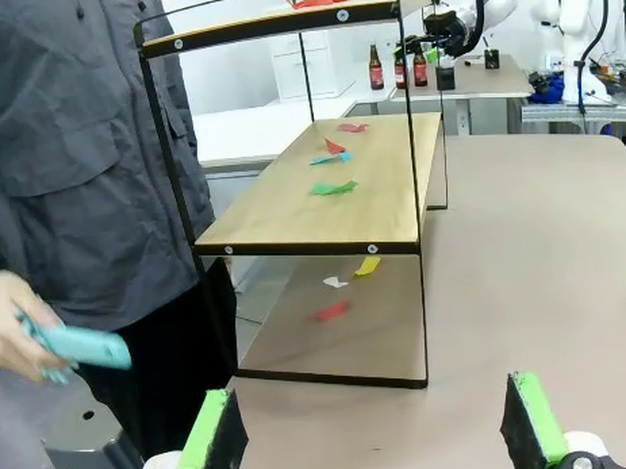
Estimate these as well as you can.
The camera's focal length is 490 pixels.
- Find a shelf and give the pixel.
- (361, 206)
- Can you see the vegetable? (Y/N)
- N
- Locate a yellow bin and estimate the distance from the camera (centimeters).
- not in view
